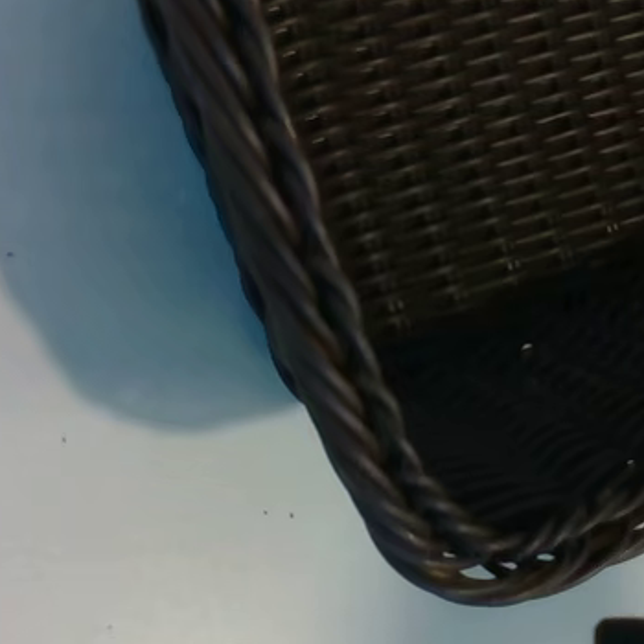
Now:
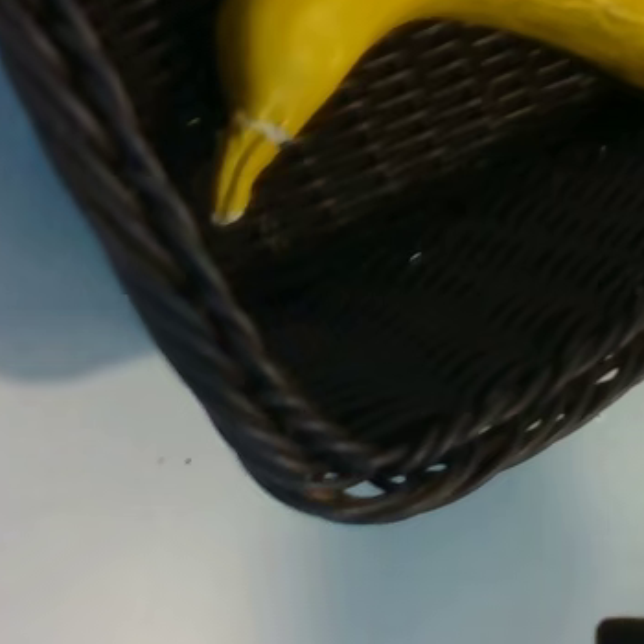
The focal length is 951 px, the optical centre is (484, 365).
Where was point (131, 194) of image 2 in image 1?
[308, 276]
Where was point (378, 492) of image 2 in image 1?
[490, 576]
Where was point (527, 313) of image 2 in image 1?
[637, 415]
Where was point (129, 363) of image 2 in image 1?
[252, 420]
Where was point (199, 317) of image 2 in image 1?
[353, 394]
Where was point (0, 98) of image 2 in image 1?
[172, 167]
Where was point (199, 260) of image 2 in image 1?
[359, 341]
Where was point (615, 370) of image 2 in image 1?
out of view
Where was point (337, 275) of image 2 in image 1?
[452, 356]
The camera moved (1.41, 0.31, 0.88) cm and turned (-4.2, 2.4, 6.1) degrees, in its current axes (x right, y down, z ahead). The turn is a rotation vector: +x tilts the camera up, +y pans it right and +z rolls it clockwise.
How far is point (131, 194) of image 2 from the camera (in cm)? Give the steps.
In image 1: (308, 276)
Lens distortion: small
With the camera's turn undone = (308, 276) rotated by (4.2, -2.4, -6.1) degrees = (252, 226)
Parallax in x = 252 − 131 = 121 px
Pixels from centre = 252 − 484 = -232 px
Depth = (focal length × move right − pixels from centre × move ahead) ÷ parallax = (951 × 1.41 − (-232) × 0.88) ÷ 121 = (1340.91 − (-204.16)) ÷ 121 = 1545.07 ÷ 121 = 12.8 cm
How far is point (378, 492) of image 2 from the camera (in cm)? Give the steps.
In image 1: (490, 576)
Lens distortion: small
With the camera's turn undone = (490, 576) rotated by (4.2, -2.4, -6.1) degrees = (469, 504)
Parallax in x = 469 − 378 = 91 px
Pixels from centre = 469 − 484 = -15 px
Depth = (focal length × move right − pixels from centre × move ahead) ÷ parallax = (951 × 1.41 − (-15) × 0.88) ÷ 91 = (1340.91 − (-13.2)) ÷ 91 = 1354.11 ÷ 91 = 14.9 cm
